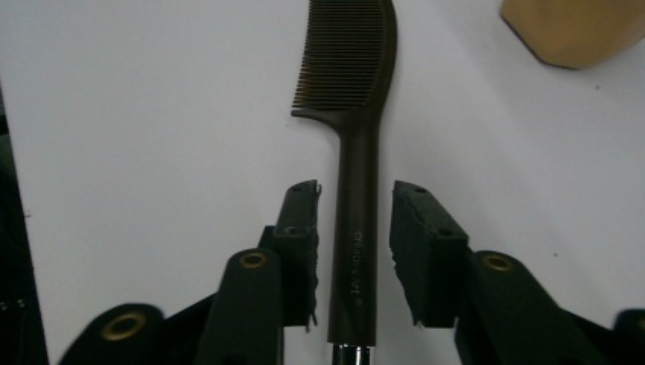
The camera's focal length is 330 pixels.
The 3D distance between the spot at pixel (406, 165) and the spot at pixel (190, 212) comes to 11 cm.
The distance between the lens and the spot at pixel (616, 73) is 19 cm.
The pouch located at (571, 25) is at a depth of 16 cm.
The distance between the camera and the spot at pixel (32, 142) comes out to 17 cm.
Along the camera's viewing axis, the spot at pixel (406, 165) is 17 cm out.
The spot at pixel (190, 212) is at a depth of 16 cm.
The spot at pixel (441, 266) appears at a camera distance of 7 cm.
